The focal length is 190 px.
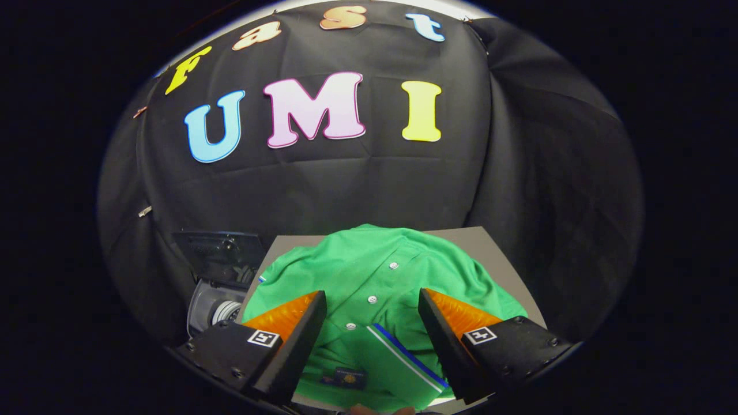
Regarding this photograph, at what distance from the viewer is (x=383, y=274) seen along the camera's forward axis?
0.20 m

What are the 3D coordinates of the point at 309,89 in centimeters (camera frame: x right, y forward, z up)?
(-22.2, 48.2, 50.0)

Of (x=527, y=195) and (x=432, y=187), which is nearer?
(x=527, y=195)

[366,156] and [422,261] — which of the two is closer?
[422,261]

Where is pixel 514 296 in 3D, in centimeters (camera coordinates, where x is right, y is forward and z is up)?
(16.6, 15.7, -11.1)

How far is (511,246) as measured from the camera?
2.119ft

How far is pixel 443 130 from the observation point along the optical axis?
0.63 meters

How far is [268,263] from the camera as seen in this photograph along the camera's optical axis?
0.25m

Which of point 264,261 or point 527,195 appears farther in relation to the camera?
point 527,195

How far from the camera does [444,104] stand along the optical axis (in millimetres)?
572

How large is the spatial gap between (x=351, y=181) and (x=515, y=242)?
0.74 metres

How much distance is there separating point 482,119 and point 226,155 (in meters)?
1.04

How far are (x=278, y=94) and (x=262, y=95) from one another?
0.07 metres

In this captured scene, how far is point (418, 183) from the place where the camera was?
74.4 centimetres

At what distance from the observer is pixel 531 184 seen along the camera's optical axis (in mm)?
519

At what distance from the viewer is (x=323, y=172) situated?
0.66 meters

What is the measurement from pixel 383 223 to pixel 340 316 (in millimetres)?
671
